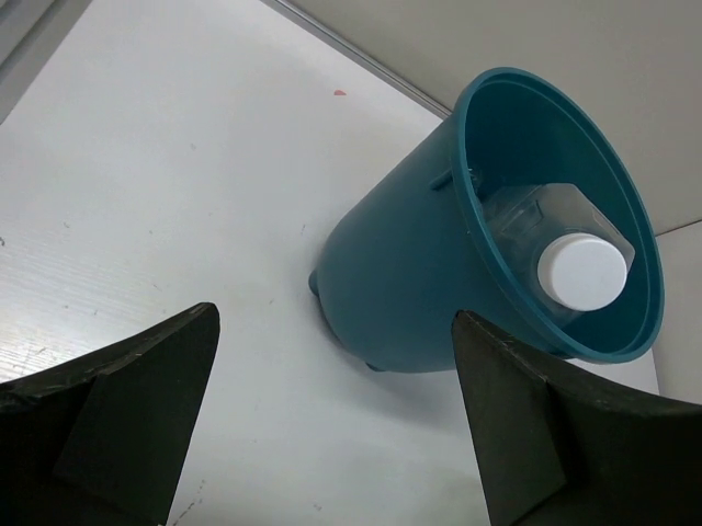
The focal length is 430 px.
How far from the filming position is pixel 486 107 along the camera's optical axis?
0.384 metres

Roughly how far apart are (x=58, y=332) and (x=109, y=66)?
0.284 meters

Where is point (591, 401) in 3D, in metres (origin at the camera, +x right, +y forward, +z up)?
(0.038, 0.068, -0.021)

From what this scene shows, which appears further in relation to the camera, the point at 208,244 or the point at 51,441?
the point at 208,244

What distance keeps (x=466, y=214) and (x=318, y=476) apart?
31.4 centimetres

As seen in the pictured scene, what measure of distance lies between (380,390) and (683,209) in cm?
83.4

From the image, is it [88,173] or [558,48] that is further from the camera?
[558,48]

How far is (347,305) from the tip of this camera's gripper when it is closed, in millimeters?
271

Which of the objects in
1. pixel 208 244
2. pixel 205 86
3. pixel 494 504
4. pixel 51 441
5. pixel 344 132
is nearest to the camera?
pixel 51 441

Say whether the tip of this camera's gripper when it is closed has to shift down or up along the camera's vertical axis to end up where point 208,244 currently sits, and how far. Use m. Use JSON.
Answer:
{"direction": "up", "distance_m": 0.040}

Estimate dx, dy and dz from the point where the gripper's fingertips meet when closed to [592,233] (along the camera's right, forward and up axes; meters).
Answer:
(0.141, 0.090, 0.035)

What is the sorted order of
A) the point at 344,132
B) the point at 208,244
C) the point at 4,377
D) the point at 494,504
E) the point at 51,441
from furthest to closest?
the point at 344,132 → the point at 208,244 → the point at 4,377 → the point at 494,504 → the point at 51,441

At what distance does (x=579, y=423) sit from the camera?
0.067 metres

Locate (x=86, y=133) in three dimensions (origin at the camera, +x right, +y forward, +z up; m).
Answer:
(-0.259, 0.418, 0.131)

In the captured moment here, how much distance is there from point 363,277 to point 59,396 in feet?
1.056

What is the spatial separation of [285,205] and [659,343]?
2.775 ft

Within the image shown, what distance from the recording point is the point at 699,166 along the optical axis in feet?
2.632

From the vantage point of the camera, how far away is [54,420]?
0.068m

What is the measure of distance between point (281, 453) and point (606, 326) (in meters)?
0.320

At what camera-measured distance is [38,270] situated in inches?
14.25

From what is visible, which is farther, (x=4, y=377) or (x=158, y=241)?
(x=158, y=241)

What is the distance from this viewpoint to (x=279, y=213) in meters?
0.506

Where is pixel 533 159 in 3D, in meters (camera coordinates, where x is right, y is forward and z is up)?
(0.188, 0.441, 0.111)

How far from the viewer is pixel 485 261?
26.2 centimetres

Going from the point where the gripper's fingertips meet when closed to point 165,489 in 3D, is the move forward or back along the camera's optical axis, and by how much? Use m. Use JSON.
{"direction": "back", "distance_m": 0.040}

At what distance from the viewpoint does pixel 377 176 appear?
61.1 cm

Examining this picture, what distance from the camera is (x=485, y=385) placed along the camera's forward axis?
0.369ft
